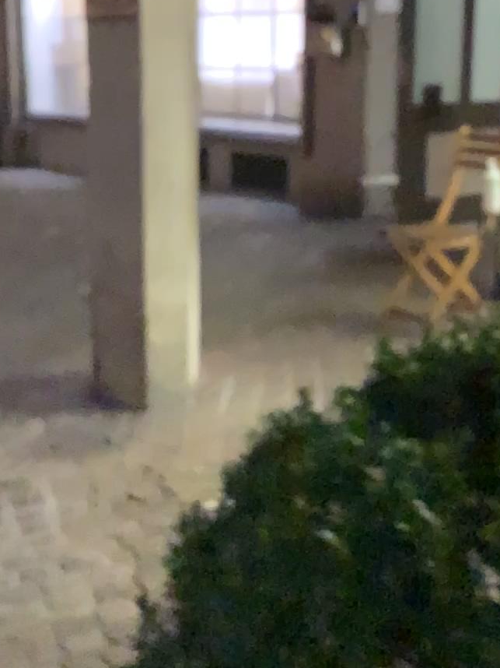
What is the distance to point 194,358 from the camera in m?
4.69

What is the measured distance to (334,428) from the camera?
1.22 m

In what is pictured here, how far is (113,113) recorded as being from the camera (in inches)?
168

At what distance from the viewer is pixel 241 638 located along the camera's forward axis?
1.14 metres

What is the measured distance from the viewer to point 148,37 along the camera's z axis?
13.6ft

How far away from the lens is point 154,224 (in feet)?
14.0

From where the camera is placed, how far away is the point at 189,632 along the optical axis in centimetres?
124

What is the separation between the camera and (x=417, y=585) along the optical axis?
1.03 metres
